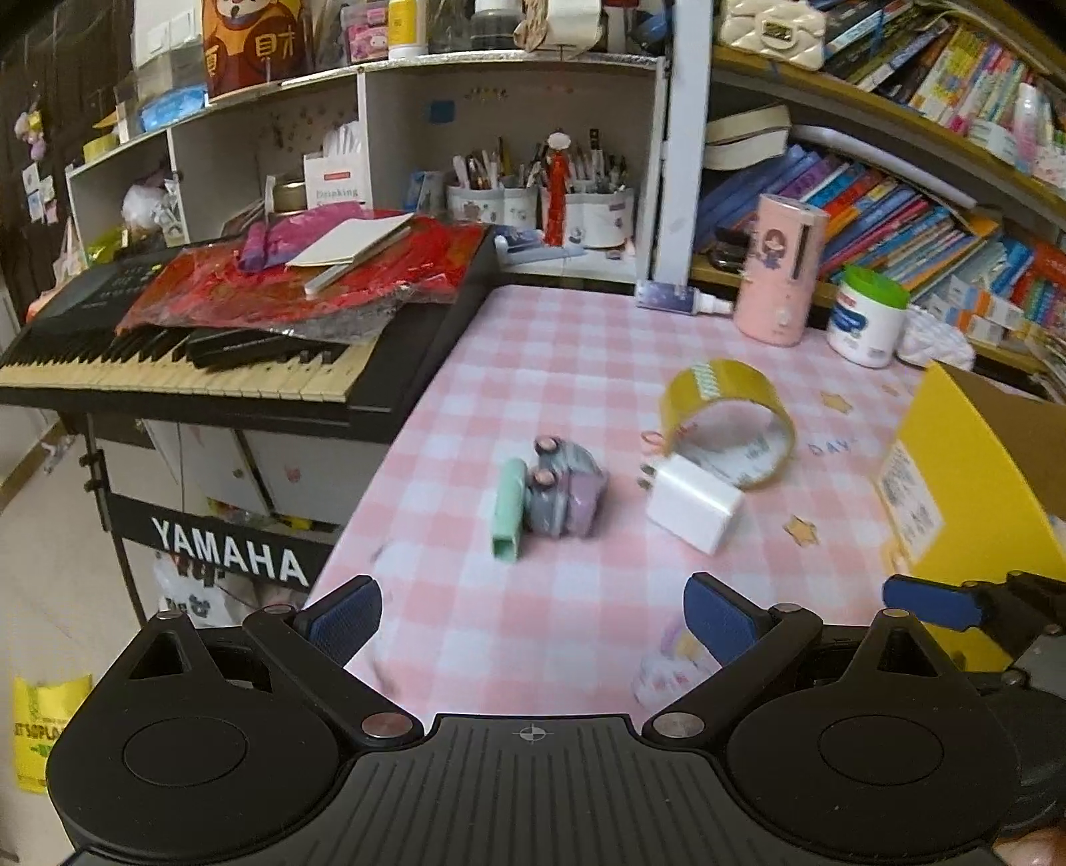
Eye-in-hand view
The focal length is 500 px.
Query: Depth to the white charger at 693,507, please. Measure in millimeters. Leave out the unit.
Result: 274
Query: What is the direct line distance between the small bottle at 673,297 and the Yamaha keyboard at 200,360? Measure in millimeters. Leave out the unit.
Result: 515
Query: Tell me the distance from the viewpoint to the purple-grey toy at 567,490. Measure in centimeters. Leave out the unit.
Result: 27.7
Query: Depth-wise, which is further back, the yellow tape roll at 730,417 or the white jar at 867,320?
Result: white jar
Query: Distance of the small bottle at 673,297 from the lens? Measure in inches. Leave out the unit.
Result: 21.3
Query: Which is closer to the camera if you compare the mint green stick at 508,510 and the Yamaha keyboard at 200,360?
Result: mint green stick
